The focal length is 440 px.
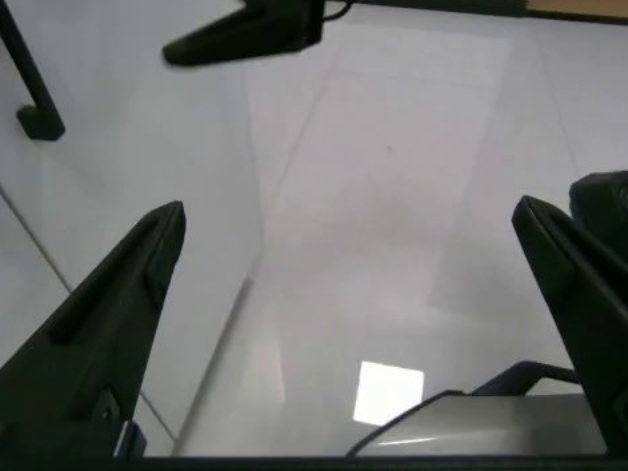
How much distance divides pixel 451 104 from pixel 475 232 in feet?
1.559

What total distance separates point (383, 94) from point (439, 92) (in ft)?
0.558

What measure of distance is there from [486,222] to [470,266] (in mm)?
131

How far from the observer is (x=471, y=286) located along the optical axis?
2.800 ft

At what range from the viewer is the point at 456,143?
1.124m

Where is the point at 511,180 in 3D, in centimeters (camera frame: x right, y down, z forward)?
(47.4, -13.1, 104.1)

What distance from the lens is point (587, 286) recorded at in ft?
0.318

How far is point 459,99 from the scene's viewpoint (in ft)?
4.128

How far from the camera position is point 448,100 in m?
1.250

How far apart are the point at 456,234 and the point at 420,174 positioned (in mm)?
188

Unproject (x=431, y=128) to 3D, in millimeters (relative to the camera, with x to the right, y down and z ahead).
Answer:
(312, -284, 1160)

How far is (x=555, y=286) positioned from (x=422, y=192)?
3.029 feet

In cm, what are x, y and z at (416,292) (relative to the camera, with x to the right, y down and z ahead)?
(20.1, 11.2, 85.0)

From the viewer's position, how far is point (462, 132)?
115.5 cm

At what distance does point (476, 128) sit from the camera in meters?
1.171

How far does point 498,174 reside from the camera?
1.054 metres

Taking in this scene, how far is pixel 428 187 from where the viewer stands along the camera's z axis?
1.017 metres
